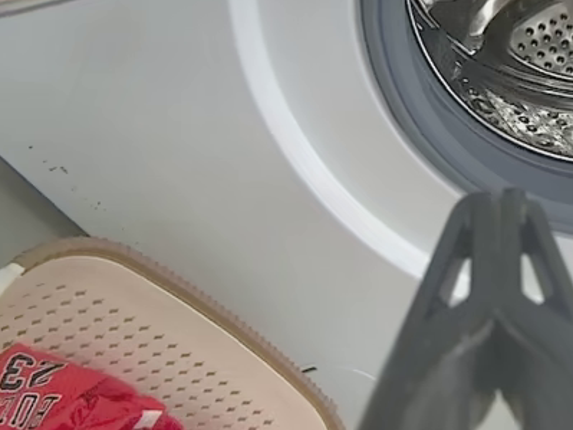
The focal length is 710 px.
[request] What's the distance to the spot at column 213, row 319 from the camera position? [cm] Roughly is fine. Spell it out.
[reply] Fifty-six centimetres.
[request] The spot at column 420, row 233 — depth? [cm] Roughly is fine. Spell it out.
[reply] Fifty-five centimetres.
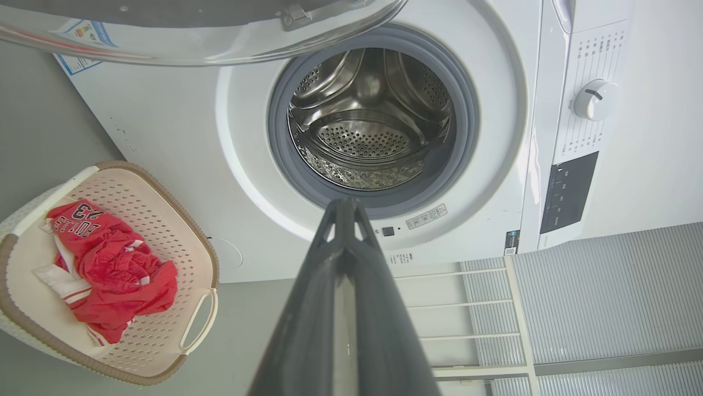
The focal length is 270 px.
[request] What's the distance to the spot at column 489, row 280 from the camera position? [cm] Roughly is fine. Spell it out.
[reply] One hundred seventy-three centimetres.
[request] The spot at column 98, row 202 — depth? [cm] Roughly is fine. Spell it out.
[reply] Forty-four centimetres.
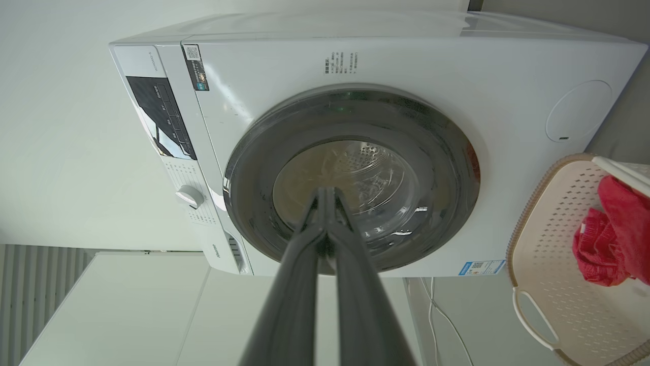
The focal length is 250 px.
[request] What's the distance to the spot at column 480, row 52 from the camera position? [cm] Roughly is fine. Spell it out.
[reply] Thirty-five centimetres.
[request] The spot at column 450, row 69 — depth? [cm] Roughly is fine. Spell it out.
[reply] Thirty-seven centimetres.
